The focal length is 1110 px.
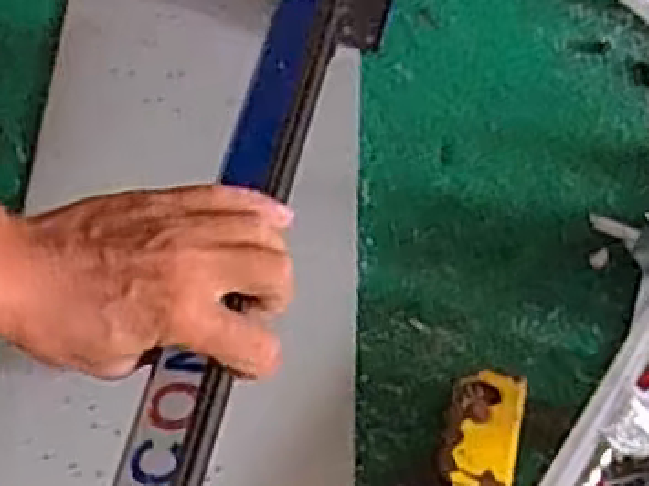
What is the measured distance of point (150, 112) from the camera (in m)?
0.702

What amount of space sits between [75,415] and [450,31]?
1.181 ft

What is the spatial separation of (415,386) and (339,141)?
16.3cm

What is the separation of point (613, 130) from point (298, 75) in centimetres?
22.0

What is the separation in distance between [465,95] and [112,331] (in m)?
0.334

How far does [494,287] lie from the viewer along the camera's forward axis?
0.644 m

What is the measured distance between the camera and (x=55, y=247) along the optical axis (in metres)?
0.483

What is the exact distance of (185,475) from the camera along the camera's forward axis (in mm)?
479

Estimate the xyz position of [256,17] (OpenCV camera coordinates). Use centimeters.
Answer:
(-4.5, -14.9, 73.4)

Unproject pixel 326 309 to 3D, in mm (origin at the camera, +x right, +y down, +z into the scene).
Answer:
(1, 37, 612)

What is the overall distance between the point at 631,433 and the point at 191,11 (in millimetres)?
393

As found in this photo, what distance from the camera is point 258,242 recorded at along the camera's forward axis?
50.5 centimetres

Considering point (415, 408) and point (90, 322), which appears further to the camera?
point (415, 408)

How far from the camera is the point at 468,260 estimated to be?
0.655 meters

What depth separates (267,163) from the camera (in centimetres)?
58.4

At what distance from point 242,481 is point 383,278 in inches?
5.82

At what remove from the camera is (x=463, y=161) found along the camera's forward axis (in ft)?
2.287

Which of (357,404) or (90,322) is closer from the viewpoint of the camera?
(90,322)

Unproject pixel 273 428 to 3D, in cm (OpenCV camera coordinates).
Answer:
(-2.7, 9.8, 58.0)

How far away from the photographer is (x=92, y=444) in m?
0.577
